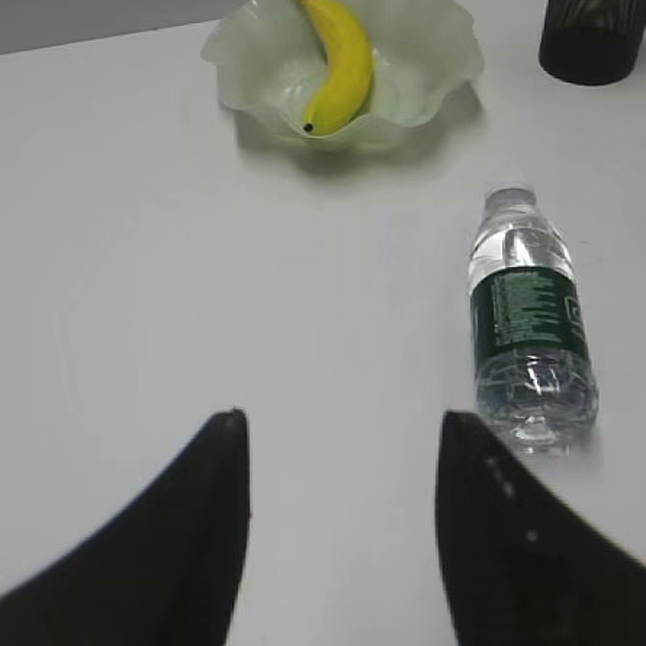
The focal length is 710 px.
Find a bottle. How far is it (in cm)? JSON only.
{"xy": [533, 376], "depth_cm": 34.9}
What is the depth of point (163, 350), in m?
0.435
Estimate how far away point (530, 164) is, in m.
0.524
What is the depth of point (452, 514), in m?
0.106
